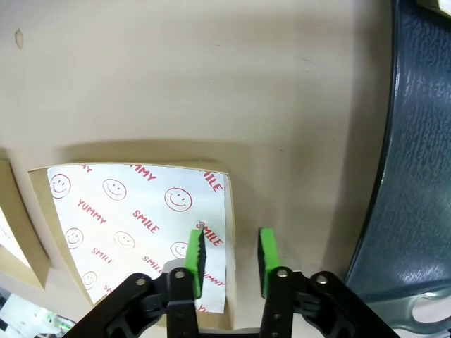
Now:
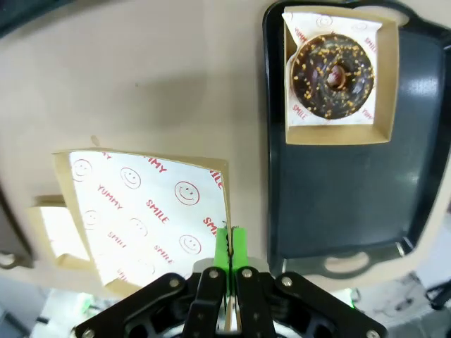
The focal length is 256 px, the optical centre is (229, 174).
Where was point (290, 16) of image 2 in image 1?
out of view
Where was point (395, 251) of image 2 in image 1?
out of view
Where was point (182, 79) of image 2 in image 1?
out of view
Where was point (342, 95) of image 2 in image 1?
out of view
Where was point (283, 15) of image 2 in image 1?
out of view
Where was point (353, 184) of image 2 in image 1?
out of view
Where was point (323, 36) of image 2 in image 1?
out of view
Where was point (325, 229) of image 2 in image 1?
[434, 250]
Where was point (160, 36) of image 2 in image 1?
out of view
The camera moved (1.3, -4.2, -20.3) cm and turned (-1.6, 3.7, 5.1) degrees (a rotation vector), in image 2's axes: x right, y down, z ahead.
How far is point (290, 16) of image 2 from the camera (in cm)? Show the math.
In image 1: out of view, so can't triangulate
Depth ≈ 20.7 cm
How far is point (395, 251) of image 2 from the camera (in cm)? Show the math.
In image 1: out of view, so can't triangulate
Depth ≈ 38.5 cm
